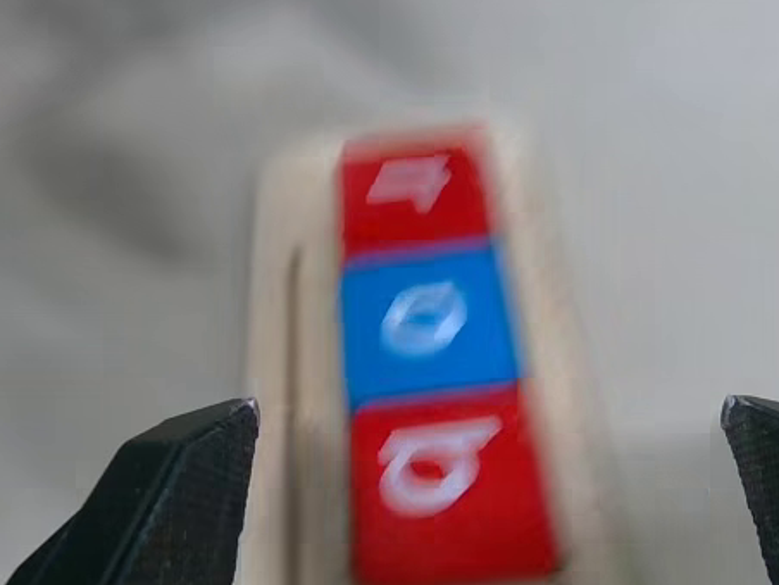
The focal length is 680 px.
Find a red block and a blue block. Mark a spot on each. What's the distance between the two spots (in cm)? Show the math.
Red block: pixel (447, 487), depth ≈ 10.9 cm
Blue block: pixel (424, 316), depth ≈ 12.6 cm
Offset in the image plane ≈ 2.8 cm
Depth offset = 12.6 - 10.9 = 1.7 cm
Distance = sqrt(offset in the image plane^2 + depth offset^2) = sqrt(2.8^2 + 1.7^2) = 3.3 cm
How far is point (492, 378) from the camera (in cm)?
11.8
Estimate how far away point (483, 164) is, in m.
0.148
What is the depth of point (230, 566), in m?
0.085
